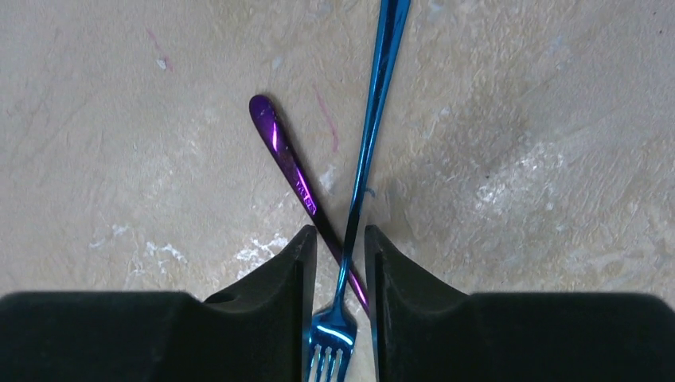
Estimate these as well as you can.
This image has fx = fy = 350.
Is the spot at (569, 66) in excess of 0.05 m from the lens? Yes or no? Yes.
How much distance lies between the spot at (307, 298) and the spot at (508, 270), point to point? Approximately 0.094 m.
Depth check: which is nearer the camera, the spot at (122, 212) or the spot at (274, 153)? The spot at (274, 153).
How far is the spot at (609, 243) to the spot at (122, 212)? Approximately 0.219 m.
Looking at this photo, is the spot at (307, 298) or the spot at (508, 270) farther from where the picture was taken? The spot at (508, 270).
What depth does the camera see the spot at (609, 243) at? Approximately 0.142 m.
I'm wondering how far the spot at (274, 153) is from the spot at (569, 66). Approximately 0.116 m.
